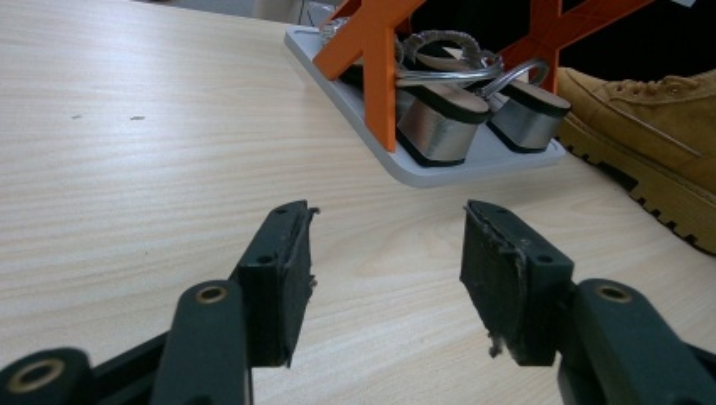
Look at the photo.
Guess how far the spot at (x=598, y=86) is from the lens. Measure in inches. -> Depth: 15.9 in.
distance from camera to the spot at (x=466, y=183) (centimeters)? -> The spot at (x=466, y=183) sits about 31.6 cm away.
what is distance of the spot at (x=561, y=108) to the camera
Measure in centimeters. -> Looks like 33.6 cm.
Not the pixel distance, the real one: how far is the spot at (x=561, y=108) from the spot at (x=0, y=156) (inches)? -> Roughly 16.0 in in a straight line.
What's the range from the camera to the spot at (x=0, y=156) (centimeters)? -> It's about 19.0 cm away.
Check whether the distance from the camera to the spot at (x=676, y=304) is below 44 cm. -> yep
